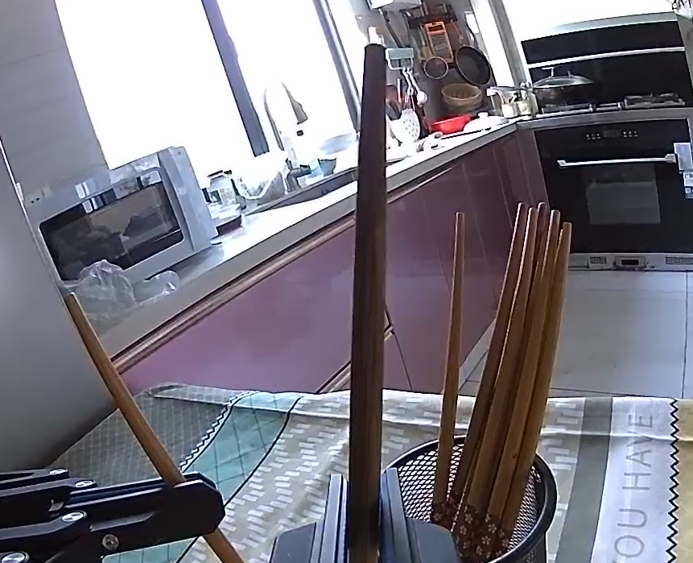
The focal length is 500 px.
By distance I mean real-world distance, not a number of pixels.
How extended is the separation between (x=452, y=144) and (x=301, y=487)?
1.631 metres

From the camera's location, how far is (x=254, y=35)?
1.963 m

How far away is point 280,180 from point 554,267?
60.80 inches

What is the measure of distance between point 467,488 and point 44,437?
58.1cm

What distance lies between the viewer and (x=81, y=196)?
0.882m

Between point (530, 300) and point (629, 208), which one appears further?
point (629, 208)

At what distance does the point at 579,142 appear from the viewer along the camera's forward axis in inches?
82.19

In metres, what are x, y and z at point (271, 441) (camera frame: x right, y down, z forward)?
(-0.072, 0.152, 0.451)

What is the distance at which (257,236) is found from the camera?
1074mm

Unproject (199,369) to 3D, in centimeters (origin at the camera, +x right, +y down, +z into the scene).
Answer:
(-26.9, 15.4, 86.3)

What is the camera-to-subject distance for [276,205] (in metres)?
1.576

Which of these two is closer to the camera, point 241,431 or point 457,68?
point 241,431

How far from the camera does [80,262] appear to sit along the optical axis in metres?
0.889

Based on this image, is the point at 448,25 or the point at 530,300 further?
the point at 448,25

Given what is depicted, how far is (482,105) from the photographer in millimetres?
2621

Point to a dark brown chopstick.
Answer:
[369, 310]

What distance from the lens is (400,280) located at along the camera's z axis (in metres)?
1.406

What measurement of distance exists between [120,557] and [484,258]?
174.2 centimetres
